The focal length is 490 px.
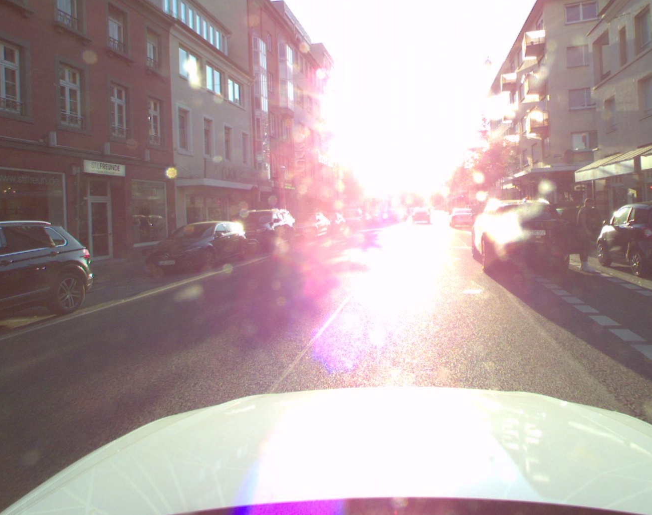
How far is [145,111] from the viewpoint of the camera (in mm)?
19438

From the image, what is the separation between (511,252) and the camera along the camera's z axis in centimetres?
1020

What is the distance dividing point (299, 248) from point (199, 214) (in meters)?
6.06

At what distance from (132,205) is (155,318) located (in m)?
12.1

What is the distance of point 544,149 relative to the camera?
3570 cm

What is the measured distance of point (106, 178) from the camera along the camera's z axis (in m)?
18.0

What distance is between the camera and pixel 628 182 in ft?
66.9

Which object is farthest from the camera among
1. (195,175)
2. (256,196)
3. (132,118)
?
(256,196)

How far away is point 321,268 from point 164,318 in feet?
18.4

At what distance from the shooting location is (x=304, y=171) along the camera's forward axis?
4336 cm

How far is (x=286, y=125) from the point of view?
37.8 meters

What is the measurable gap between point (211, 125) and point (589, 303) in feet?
72.1

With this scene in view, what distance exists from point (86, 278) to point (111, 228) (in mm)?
9784

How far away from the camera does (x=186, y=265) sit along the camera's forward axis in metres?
14.6

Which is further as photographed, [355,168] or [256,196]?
[355,168]

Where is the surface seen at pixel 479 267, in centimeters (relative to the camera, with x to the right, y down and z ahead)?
(376, 24, 1151)

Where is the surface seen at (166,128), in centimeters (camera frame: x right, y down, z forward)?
(-658, -539, 2081)

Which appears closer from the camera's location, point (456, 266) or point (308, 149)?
point (456, 266)

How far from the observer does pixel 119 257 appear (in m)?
18.6

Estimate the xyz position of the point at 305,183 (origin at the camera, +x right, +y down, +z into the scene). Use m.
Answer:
(-1.67, -6.51, 42.85)

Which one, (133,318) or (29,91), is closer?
(133,318)

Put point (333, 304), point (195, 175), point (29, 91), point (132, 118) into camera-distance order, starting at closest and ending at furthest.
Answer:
point (333, 304)
point (29, 91)
point (132, 118)
point (195, 175)

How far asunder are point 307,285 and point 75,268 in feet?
14.0
